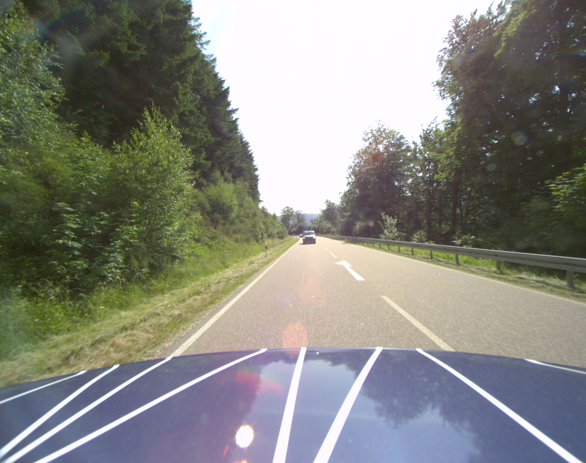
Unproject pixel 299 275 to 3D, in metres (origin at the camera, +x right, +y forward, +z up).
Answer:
(0.28, 8.92, -1.76)

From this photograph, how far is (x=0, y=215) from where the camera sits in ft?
19.5

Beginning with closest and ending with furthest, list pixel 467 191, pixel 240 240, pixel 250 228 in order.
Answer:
pixel 240 240 → pixel 250 228 → pixel 467 191

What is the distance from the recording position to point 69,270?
5.25m

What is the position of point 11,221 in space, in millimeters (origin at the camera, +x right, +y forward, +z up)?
(-6950, 5938, 246)

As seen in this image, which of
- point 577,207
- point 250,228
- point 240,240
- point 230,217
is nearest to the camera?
point 577,207

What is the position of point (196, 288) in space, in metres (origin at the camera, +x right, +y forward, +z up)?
(-3.17, 7.60, -1.90)

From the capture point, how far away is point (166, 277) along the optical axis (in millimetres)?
8583

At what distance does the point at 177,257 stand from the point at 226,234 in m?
9.71

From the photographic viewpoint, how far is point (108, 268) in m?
6.54

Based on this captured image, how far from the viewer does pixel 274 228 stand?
1710 inches

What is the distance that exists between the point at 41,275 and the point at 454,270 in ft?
39.9

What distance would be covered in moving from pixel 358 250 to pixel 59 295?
1679 cm

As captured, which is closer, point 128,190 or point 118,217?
point 128,190

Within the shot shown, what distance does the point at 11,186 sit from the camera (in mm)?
5737

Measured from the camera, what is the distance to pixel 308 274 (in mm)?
9145

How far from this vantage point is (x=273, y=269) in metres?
10.8

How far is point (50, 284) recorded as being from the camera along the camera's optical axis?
204 inches

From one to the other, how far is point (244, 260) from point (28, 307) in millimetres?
10359

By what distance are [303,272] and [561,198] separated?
8.93m

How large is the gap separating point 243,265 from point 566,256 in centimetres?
1429

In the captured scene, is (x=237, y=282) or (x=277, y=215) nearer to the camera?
(x=237, y=282)

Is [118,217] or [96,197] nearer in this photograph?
[96,197]
